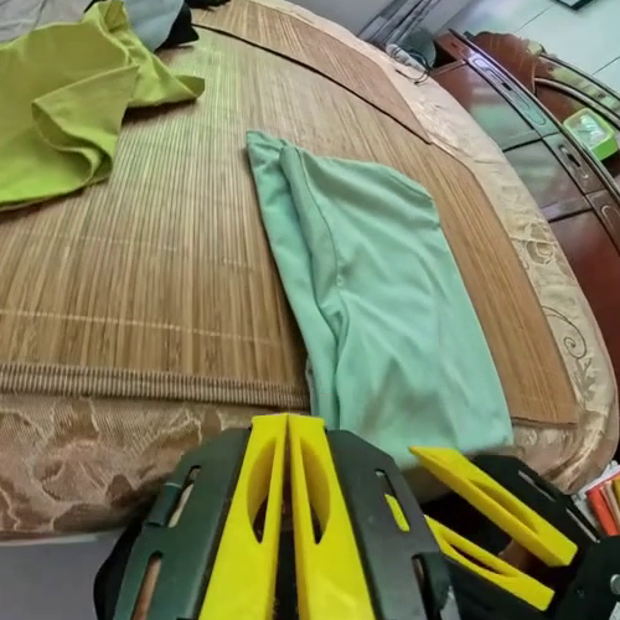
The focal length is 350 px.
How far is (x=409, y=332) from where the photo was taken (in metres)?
0.621

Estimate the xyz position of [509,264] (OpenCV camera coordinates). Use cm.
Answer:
(80.7, -23.1, 134.4)

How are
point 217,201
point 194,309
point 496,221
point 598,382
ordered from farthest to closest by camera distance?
1. point 496,221
2. point 598,382
3. point 217,201
4. point 194,309

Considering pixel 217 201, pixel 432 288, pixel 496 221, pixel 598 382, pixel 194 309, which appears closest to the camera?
pixel 194 309

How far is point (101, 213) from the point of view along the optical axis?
1.451 feet

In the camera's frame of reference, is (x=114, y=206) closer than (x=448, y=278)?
Yes

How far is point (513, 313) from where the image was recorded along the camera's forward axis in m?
1.102

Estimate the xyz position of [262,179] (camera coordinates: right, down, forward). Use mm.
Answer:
(-82, -242, 633)

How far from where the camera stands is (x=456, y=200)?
1.345 metres

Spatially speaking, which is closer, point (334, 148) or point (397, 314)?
point (397, 314)

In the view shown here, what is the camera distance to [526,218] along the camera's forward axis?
1696 millimetres

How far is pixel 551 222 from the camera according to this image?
1756 millimetres

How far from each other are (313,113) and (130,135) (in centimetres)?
61.9

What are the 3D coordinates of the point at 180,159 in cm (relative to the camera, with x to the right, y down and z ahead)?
(-22.0, -28.2, 59.3)

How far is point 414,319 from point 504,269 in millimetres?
844

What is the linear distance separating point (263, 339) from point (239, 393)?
90 mm

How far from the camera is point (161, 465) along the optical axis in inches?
13.02

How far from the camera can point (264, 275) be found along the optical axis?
0.525 metres

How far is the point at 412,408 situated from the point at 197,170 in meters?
0.542

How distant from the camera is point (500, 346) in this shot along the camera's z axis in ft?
2.942

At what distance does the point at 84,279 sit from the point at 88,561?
1.104m

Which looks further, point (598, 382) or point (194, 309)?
point (598, 382)

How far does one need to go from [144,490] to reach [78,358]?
0.165 metres
